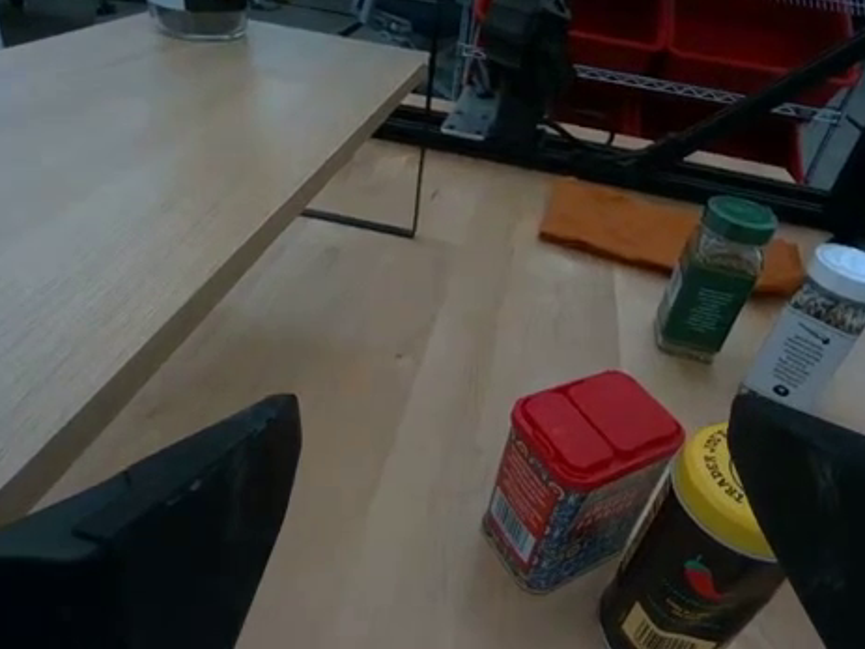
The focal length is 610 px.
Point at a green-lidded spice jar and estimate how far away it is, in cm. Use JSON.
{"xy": [714, 277], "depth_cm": 38.6}
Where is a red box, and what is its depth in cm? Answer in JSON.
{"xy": [744, 36], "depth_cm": 191.2}
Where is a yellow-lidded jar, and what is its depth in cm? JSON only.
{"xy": [697, 578], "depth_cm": 20.4}
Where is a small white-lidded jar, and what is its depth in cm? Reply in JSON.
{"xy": [852, 279], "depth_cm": 32.8}
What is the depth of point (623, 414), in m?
0.25
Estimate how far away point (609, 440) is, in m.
0.24
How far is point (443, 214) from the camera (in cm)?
55.6
